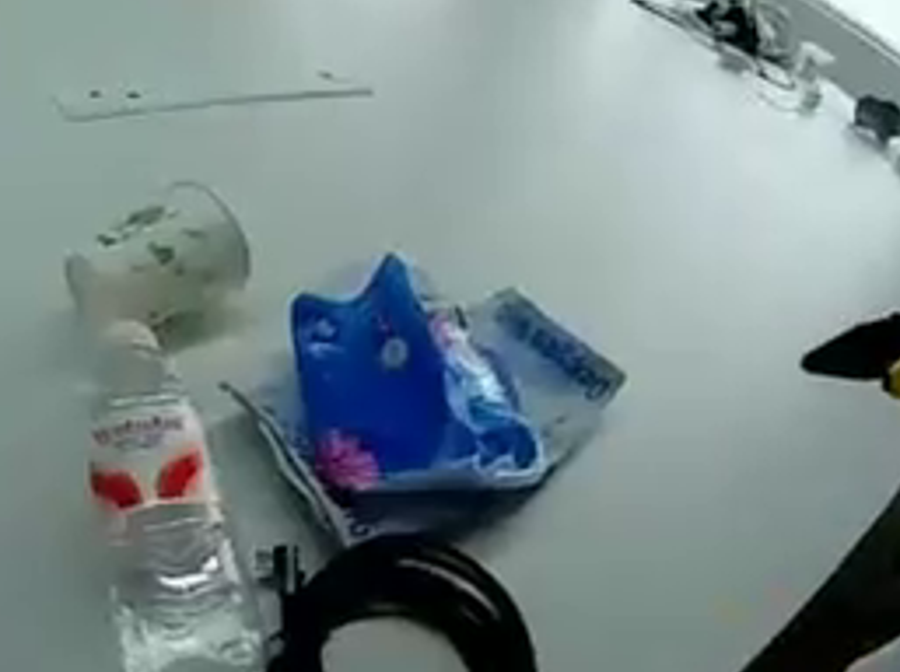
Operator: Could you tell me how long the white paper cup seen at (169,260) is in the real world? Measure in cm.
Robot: About 9.1 cm.
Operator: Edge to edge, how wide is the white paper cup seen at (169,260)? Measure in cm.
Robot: About 6.1 cm.
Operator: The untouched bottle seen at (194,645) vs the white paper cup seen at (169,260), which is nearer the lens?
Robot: The untouched bottle.
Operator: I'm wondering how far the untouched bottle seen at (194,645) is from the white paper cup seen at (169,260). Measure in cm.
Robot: About 19.6 cm.
